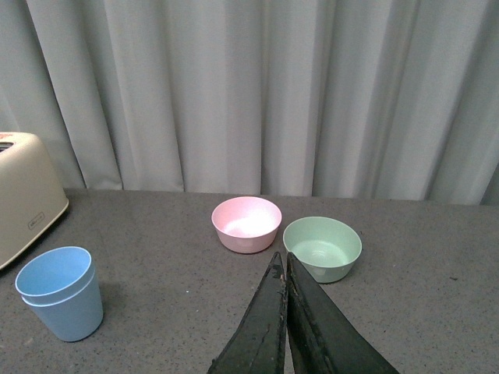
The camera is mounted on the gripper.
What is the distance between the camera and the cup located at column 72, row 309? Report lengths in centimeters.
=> 35.0 cm, roughly.
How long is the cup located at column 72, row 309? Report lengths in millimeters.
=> It's 116 mm long.
